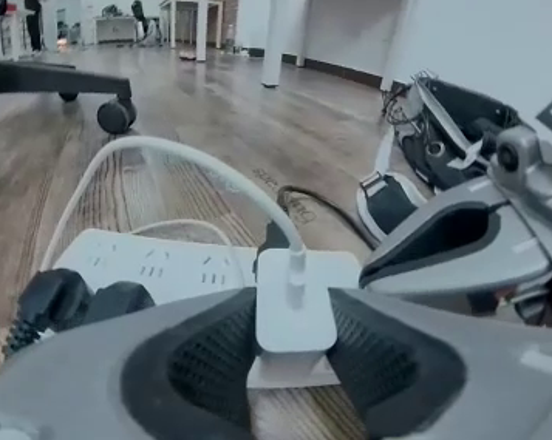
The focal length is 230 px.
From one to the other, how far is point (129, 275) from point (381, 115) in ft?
2.74

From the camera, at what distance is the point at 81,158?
0.29 m

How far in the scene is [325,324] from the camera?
0.09m

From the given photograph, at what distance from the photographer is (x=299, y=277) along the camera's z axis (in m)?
0.10

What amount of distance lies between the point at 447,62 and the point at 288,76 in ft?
3.07

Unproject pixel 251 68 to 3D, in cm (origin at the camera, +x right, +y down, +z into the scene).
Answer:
(-16.2, -91.2, 122.5)

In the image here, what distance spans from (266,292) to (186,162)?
271 millimetres

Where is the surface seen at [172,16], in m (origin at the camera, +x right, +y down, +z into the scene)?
(-1.501, -2.736, 2.329)

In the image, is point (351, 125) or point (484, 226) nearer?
point (484, 226)

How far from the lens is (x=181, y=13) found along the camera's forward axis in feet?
9.36

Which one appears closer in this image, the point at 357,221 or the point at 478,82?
the point at 357,221

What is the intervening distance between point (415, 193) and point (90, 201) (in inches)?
14.18

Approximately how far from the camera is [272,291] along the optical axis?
0.330ft

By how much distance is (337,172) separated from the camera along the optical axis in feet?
1.14

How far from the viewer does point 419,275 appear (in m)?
0.12

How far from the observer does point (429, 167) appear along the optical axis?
0.34m

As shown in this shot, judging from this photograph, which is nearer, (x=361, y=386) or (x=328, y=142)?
(x=361, y=386)

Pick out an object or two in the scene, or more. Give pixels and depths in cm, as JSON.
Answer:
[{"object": "small white charger", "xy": [296, 311], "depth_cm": 9.5}]
